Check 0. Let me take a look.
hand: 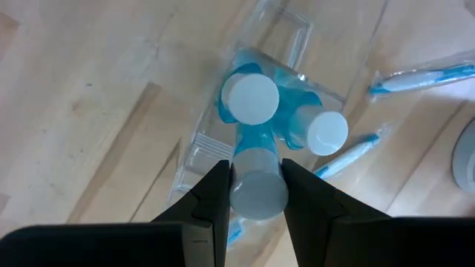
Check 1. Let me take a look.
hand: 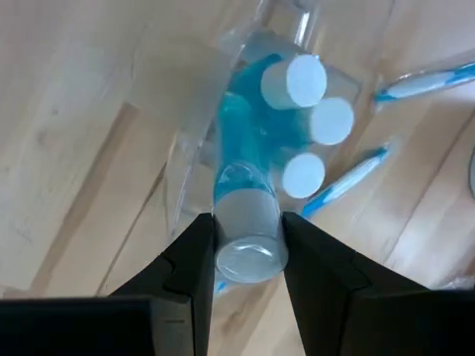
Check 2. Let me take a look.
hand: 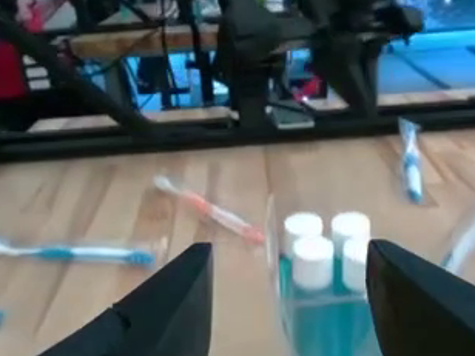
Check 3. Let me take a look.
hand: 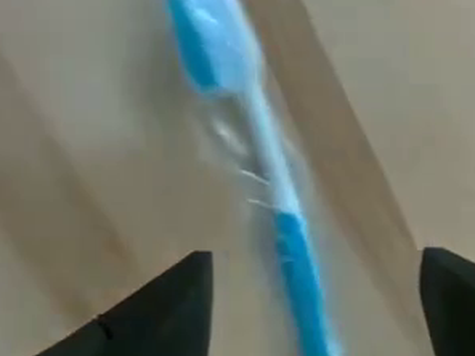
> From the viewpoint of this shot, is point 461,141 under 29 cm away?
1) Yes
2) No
1
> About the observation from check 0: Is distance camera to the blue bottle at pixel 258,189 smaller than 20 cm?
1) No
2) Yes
2
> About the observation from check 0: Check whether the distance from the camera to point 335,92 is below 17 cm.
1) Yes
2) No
2
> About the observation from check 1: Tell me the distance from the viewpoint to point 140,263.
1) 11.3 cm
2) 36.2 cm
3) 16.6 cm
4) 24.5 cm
4
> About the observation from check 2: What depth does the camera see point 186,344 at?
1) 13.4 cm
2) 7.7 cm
2
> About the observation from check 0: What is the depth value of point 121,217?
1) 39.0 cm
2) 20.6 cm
2
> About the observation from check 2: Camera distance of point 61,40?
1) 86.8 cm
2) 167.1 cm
2
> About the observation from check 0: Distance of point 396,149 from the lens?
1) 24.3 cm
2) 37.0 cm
1
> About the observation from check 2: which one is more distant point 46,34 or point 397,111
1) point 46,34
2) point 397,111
1
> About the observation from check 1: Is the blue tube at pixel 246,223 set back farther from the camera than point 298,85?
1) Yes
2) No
2
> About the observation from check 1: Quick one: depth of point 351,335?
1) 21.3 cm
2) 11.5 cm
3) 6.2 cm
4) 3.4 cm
3
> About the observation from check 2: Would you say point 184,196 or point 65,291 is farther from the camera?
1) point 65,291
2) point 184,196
2
